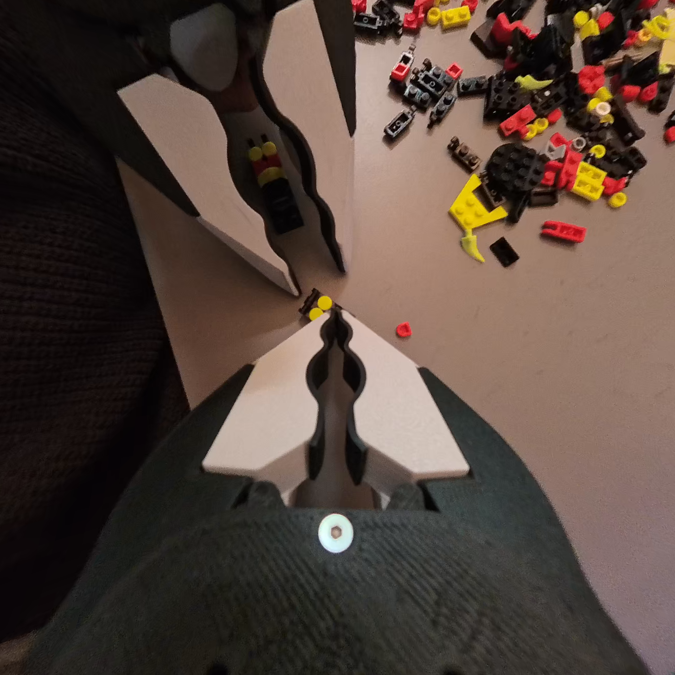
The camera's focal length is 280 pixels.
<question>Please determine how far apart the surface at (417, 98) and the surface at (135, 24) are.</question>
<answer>It's about 15cm.</answer>
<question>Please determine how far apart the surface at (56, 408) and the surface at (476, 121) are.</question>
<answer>It's about 27cm.</answer>
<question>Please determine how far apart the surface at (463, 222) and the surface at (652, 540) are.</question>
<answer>It's about 21cm.</answer>
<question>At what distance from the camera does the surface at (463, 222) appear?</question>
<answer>It's about 17cm away.</answer>
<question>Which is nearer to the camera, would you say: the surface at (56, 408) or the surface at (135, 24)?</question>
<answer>That's the surface at (135, 24).</answer>
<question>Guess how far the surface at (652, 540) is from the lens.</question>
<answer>The camera is 16cm from the surface at (652, 540).</answer>
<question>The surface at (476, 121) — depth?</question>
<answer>17cm from the camera.</answer>
